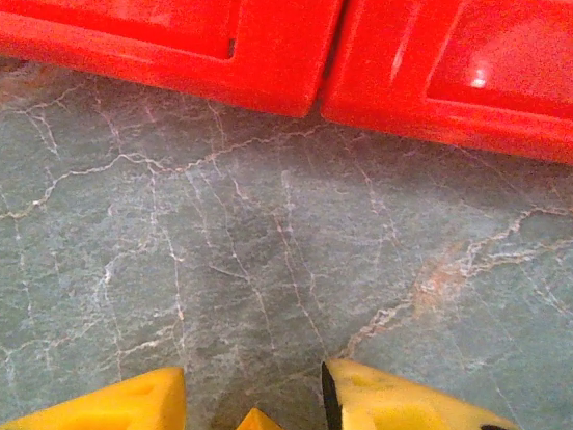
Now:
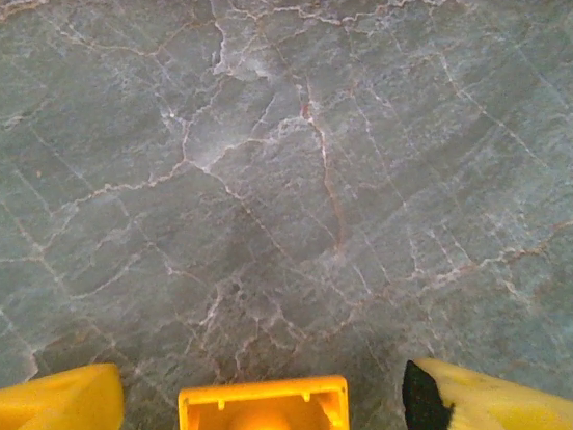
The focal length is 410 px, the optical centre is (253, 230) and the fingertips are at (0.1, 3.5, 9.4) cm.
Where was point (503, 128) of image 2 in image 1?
out of view
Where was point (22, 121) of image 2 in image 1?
[484, 367]
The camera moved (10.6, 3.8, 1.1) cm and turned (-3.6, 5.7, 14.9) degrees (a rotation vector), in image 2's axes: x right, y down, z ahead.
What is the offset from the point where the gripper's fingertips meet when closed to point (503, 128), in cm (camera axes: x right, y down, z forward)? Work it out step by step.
Match in image 1: out of view, so can't triangulate
Depth ≈ 10.6 cm
Right of the camera ≈ 6.6 cm
Down from the camera ≈ -2.7 cm
From the fingertips = (right, down, depth) - fingertips = (6.6, -2.7, 10.6) - (0.1, 3.5, 9.4) = (6.5, -6.2, 1.2) cm
Is that point where the fingertips would close? no
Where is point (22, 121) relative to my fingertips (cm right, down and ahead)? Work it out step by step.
Match in image 1: (484, 367)
Lens distortion: small
Without the rotation = (484, 367) rotated by (3.6, -5.7, -14.9) degrees = (453, 279)
Parallax in x = 453 - 22 = 431 px
Pixels from centre = 453 - 253 = 200 px
Depth = (focal length × move right - pixels from centre × move ahead) / parallax = (410 × 10.6 - 200 × 1.1) / 431 = (4346 - 220) / 431 = 4126 / 431 = 9.6 cm
Right of the camera = (x - centre x) × depth / focal length = (22 - 253) × 9.6 / 410 = -5.4 cm
Down from the camera = (y - centre y) × depth / focal length = (121 - 230) × 9.6 / 410 = -2.6 cm
From the fingertips = (right, down, depth) - fingertips = (-5.4, -2.6, 9.6) - (0.1, 3.5, 9.4) = (-5.5, -6.1, 0.2) cm
Is that point where the fingertips would close? no
